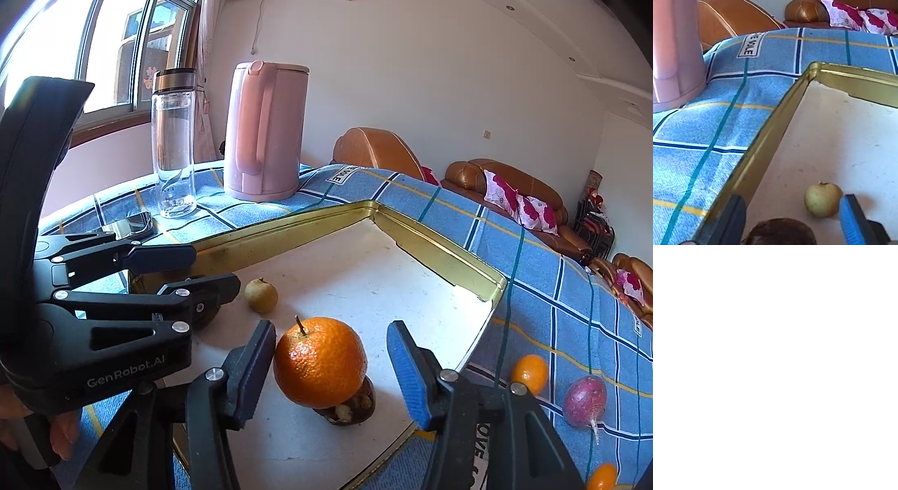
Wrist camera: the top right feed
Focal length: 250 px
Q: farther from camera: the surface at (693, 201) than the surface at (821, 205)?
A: yes
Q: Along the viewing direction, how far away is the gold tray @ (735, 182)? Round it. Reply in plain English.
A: 14 cm from the camera.
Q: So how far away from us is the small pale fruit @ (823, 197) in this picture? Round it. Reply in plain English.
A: It's about 15 cm away.
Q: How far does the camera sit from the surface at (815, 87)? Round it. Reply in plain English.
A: Around 30 cm.
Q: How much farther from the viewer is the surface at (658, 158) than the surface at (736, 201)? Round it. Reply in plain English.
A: The surface at (658, 158) is farther by 11 cm.
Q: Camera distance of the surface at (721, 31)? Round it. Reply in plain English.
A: The surface at (721, 31) sits about 116 cm away.
